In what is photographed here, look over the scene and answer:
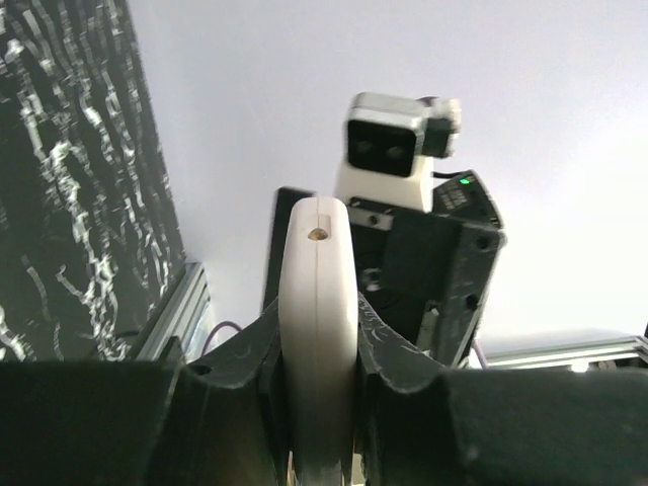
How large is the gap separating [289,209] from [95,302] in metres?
0.244

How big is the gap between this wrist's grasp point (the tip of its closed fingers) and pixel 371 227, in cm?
10.5

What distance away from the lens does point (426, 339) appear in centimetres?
24.2

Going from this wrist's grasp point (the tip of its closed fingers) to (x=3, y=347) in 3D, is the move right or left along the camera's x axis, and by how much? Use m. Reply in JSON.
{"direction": "left", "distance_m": 0.203}

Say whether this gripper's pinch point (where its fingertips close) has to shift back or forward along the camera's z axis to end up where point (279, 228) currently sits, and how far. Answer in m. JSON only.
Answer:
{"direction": "forward", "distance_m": 0.078}

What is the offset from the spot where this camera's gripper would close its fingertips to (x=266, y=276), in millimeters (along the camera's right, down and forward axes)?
(-31, -2, 72)

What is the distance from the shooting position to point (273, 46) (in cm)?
60.1

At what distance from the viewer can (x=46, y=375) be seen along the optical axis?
0.034 m

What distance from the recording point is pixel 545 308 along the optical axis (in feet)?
2.717

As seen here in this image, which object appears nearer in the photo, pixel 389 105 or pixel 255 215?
pixel 389 105

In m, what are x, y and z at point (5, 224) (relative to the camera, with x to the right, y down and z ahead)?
(-0.214, -0.015, 0.261)

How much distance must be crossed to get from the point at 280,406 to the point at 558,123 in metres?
0.761

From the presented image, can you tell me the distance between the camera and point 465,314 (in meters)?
0.204

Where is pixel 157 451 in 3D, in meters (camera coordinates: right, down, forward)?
(-0.015, 0.018, 0.034)

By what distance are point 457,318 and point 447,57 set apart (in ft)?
1.825

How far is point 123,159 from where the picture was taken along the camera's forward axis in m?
0.448

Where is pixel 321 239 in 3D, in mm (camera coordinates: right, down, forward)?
(-1, -2, 102)

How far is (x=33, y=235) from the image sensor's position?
0.940ft

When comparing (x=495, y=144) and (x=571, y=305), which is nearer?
(x=495, y=144)

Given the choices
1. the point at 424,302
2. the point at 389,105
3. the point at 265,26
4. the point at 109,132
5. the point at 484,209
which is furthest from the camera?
the point at 265,26

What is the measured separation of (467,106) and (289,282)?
2.197 feet

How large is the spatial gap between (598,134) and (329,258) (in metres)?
0.794

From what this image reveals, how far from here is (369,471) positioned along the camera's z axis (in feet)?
0.245

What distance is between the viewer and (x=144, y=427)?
0.032m

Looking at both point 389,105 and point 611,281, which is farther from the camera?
point 611,281

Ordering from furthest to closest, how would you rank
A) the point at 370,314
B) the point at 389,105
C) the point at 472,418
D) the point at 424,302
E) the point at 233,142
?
1. the point at 233,142
2. the point at 424,302
3. the point at 389,105
4. the point at 370,314
5. the point at 472,418

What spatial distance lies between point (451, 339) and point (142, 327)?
0.382m
